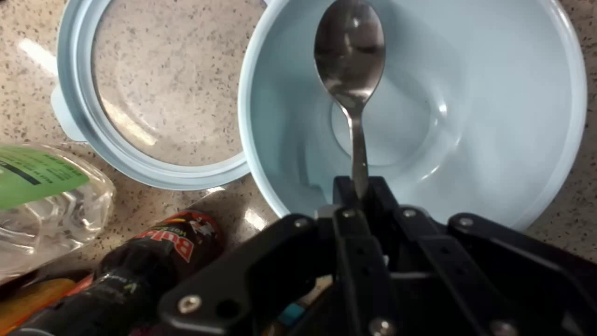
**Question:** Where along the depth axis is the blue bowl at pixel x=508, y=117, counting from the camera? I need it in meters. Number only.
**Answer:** 0.207

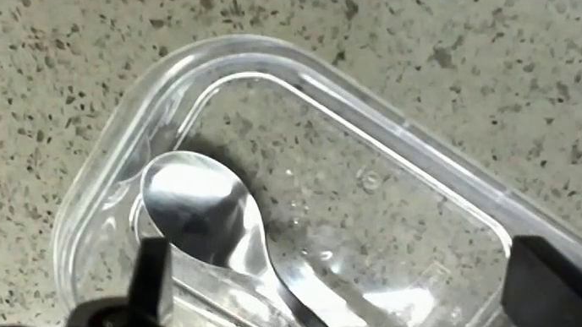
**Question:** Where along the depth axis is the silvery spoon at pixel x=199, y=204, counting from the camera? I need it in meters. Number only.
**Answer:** 0.246

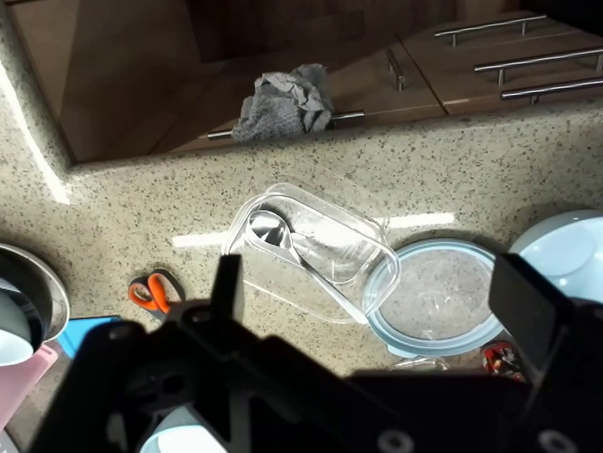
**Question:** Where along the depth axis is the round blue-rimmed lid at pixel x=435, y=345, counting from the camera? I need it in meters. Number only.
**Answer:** 0.641

